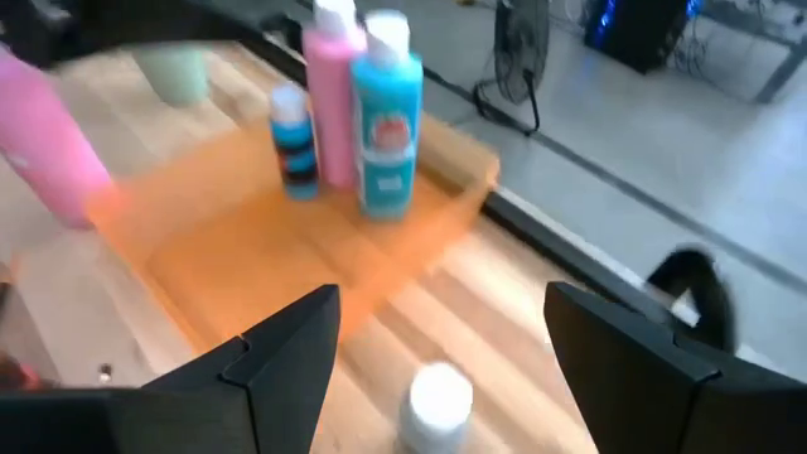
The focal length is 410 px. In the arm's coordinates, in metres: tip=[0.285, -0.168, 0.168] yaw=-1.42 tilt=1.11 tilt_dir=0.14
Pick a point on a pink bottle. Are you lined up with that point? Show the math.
Pink bottle: at (334, 42)
Where the gripper would land if lowered vertically: (432, 407)
Error right in the image ≈ -0.064 m
Error up in the image ≈ 0.229 m
Image right, in the arm's axes = (cos(yaw), sin(yaw)) = (cos(-1.42), sin(-1.42)) = (0.150, -0.989)
Image up, in the arm's axes = (-sin(yaw), cos(yaw)) = (0.989, 0.150)
Move = error right × image right + error up × image up = -0.064 × (0.150, -0.989) + 0.229 × (0.989, 0.150) = (0.217, 0.098) m
New position = tip + move = (0.285, -0.168) + (0.217, 0.098) = (0.502, -0.070) m
Distance to move = √(0.217² + 0.098²) = 0.238 m
Lined up (within 0.02 m)? 0.238 ≥ 0.02, so no
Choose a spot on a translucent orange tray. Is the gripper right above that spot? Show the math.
Translucent orange tray: at (231, 247)
Where the gripper would land if lowered vertically: (432, 407)
Error right in the image ≈ -0.157 m
Error up in the image ≈ 0.155 m
Image right, in the arm's axes = (cos(yaw), sin(yaw)) = (cos(-1.42), sin(-1.42)) = (0.150, -0.989)
Image up, in the arm's axes = (-sin(yaw), cos(yaw)) = (0.989, 0.150)
Move = error right × image right + error up × image up = -0.157 × (0.150, -0.989) + 0.155 × (0.989, 0.150) = (0.130, 0.179) m
New position = tip + move = (0.285, -0.168) + (0.130, 0.179) = (0.415, 0.011) m
Distance to move = √(0.130² + 0.179²) = 0.221 m
Lined up (within 0.02 m)? 0.221 ≥ 0.02, so no
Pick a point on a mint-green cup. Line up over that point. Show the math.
Mint-green cup: at (169, 62)
Where the gripper would land if lowered vertically: (432, 407)
Error right in the image ≈ -0.261 m
Error up in the image ≈ 0.349 m
Image right, in the arm's axes = (cos(yaw), sin(yaw)) = (cos(-1.42), sin(-1.42)) = (0.150, -0.989)
Image up, in the arm's axes = (-sin(yaw), cos(yaw)) = (0.989, 0.150)
Move = error right × image right + error up × image up = -0.261 × (0.150, -0.989) + 0.349 × (0.989, 0.150) = (0.306, 0.310) m
New position = tip + move = (0.285, -0.168) + (0.306, 0.310) = (0.591, 0.142) m
Distance to move = √(0.306² + 0.310²) = 0.436 m
Lined up before moving (within 0.02 m)? 0.436 ≥ 0.02, so no
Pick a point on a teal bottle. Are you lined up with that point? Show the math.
Teal bottle: at (387, 69)
Where the gripper would land if lowered vertically: (432, 407)
Error right in the image ≈ -0.026 m
Error up in the image ≈ 0.194 m
Image right, in the arm's axes = (cos(yaw), sin(yaw)) = (cos(-1.42), sin(-1.42)) = (0.150, -0.989)
Image up, in the arm's axes = (-sin(yaw), cos(yaw)) = (0.989, 0.150)
Move = error right × image right + error up × image up = -0.026 × (0.150, -0.989) + 0.194 × (0.989, 0.150) = (0.188, 0.055) m
New position = tip + move = (0.285, -0.168) + (0.188, 0.055) = (0.473, -0.113) m
Distance to move = √(0.188² + 0.055²) = 0.196 m
Lined up (within 0.02 m)? 0.196 ≥ 0.02, so no
